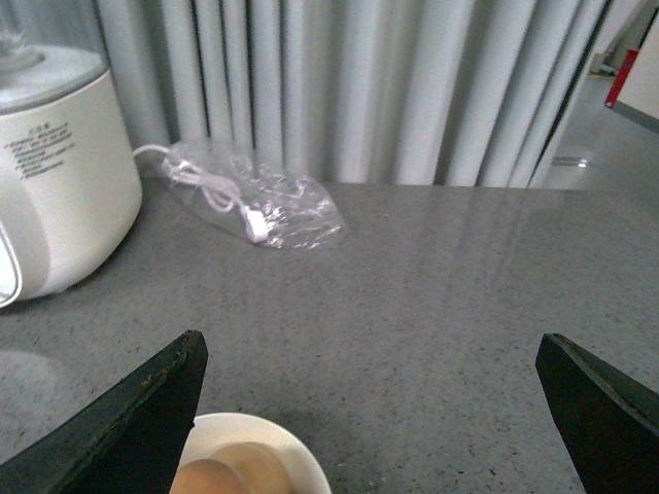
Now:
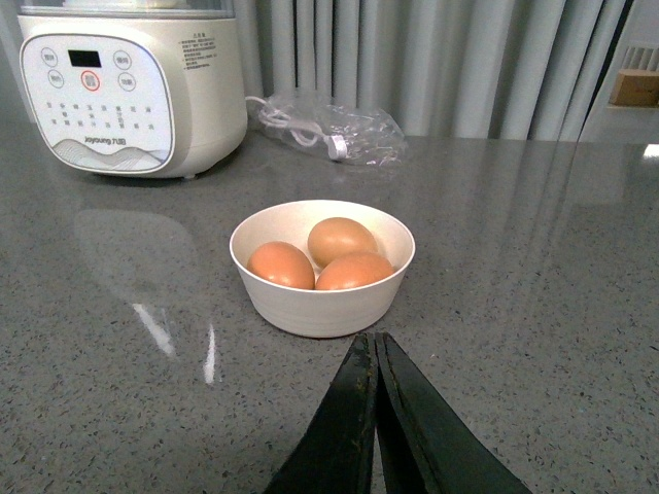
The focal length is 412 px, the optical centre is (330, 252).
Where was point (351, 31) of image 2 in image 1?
[271, 69]
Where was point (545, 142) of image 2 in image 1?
[493, 189]
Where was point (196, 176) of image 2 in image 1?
[69, 288]
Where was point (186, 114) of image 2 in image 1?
[35, 235]
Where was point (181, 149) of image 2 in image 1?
[35, 277]
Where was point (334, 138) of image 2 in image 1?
[252, 215]
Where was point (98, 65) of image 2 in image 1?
out of view
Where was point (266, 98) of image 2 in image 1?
[170, 146]
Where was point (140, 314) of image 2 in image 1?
out of view
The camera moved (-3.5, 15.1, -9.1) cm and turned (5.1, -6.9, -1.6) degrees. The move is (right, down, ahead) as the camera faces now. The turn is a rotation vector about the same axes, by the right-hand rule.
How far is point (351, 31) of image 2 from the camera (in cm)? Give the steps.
Match in image 1: (271, 69)
Lens distortion: small
Corrected for the turn = (271, 69) rotated by (-5.1, 6.9, 1.6) degrees = (327, 112)
Parallax in y = 112 - 31 = 81 px
Pixels from centre = 112 - 252 = -140 px
Depth = (focal length * move down - pixels from centre * move ahead) / parallax = (412 * 15.1 - (-140) * (-9.1)) / 81 = (6221.2 - 1274) / 81 = 4947.2 / 81 = 61.1 cm
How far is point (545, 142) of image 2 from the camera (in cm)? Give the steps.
Match in image 1: (493, 189)
Lens distortion: small
Corrected for the turn = (493, 189) rotated by (-5.1, 6.9, 1.6) degrees = (553, 229)
Parallax in y = 229 - 142 = 87 px
Pixels from centre = 229 - 252 = -23 px
Depth = (focal length * move down - pixels from centre * move ahead) / parallax = (412 * 15.1 - (-23) * (-9.1)) / 87 = (6221.2 - 209.3) / 87 = 6011.9 / 87 = 69.1 cm
